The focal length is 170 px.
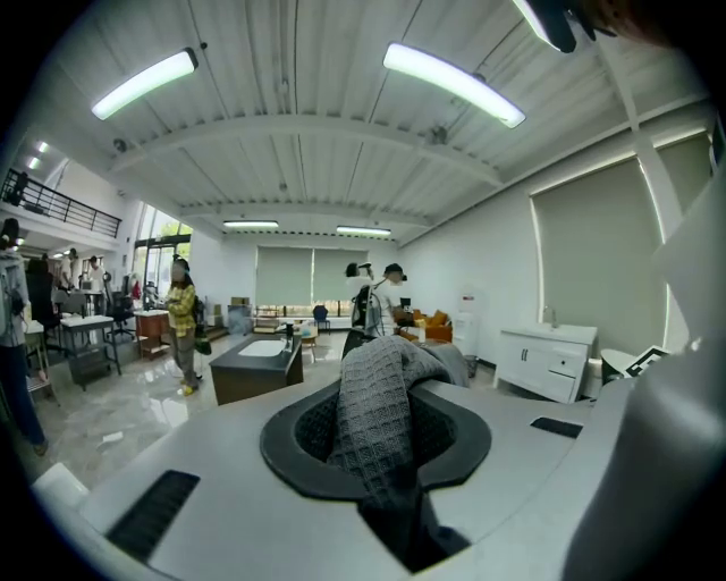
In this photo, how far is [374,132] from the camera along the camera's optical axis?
52.20 inches

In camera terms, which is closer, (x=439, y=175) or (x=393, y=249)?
(x=439, y=175)

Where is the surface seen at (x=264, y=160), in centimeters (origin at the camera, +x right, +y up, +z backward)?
(-136.7, 169.9, -173.5)

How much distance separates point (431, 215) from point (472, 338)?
2691mm

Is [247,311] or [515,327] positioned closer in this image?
[515,327]

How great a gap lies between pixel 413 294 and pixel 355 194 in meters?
2.983

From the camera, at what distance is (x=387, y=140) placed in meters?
1.370

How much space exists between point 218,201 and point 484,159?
445.6cm

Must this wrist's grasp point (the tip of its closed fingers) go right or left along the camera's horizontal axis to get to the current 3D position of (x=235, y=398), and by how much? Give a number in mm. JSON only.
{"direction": "left", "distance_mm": 790}

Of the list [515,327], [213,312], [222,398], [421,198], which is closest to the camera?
[222,398]

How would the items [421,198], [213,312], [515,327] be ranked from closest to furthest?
[515,327] → [421,198] → [213,312]

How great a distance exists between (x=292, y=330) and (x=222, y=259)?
4.338 m

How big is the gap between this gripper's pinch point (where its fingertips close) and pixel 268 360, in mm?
1108

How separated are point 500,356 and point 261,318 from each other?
5088 mm

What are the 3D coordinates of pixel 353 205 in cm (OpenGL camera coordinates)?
(-30.7, 167.4, -322.4)

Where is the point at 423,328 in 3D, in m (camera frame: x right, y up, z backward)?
(0.827, -0.591, -2.477)

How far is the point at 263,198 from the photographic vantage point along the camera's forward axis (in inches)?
104.53

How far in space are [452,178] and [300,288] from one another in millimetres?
4155

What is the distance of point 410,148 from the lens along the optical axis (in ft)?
4.774

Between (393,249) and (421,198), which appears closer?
(421,198)

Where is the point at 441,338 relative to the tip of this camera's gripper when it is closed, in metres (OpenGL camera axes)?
(1.401, -0.901, -2.980)

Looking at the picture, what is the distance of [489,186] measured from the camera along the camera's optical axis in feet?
6.726

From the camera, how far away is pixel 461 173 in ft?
6.631

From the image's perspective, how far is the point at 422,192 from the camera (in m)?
2.656

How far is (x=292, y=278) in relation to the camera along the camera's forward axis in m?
4.347

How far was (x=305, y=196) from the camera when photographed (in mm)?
2784

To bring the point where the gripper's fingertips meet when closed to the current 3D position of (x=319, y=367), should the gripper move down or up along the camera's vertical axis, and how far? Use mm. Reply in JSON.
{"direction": "down", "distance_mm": 1166}
